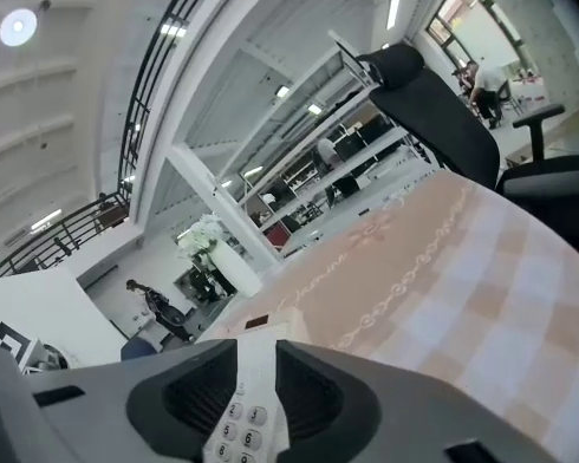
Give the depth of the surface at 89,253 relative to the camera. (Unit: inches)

Depth: 85.7in.

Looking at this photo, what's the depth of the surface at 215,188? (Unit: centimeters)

It's 211.1cm away.

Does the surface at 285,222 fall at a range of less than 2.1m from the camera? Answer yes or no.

no

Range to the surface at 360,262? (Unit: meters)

Roughly 0.282m from the viewpoint.

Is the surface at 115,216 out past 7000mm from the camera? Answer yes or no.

no

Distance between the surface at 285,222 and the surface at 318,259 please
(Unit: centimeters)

It comes to 247.3cm.

